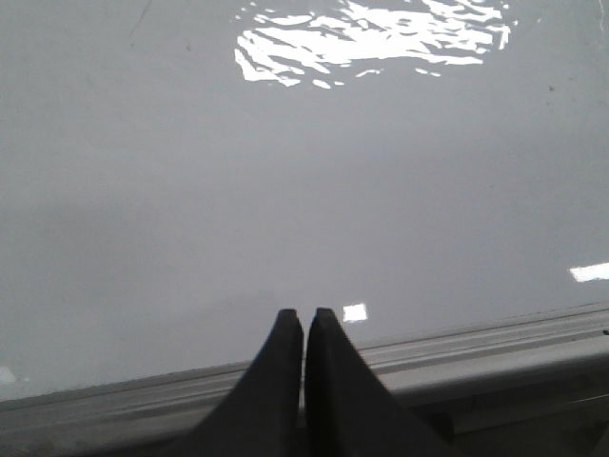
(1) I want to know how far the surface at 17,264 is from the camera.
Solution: The depth is 157 mm.
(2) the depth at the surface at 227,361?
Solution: I'd say 159 mm.
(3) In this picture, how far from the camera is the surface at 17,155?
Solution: Approximately 163 mm.
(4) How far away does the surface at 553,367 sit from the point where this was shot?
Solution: The surface at 553,367 sits about 154 mm away.
